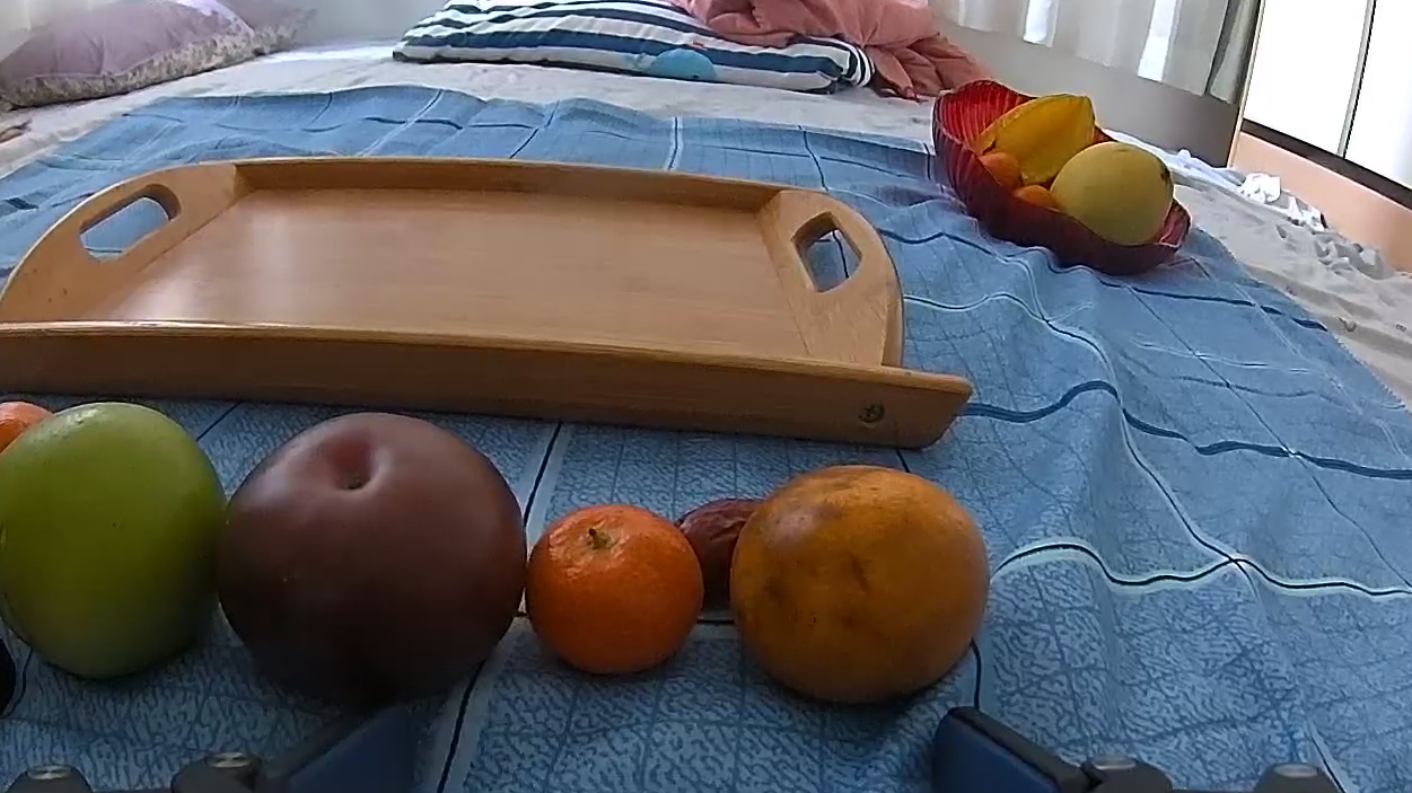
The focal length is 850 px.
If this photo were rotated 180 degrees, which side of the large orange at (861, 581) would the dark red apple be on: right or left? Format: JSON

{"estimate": "right"}

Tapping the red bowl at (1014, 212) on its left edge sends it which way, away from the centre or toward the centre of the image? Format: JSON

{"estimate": "away from the centre"}

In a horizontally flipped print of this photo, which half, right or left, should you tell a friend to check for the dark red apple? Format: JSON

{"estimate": "right"}

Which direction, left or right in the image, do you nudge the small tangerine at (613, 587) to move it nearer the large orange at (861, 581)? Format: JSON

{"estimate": "right"}

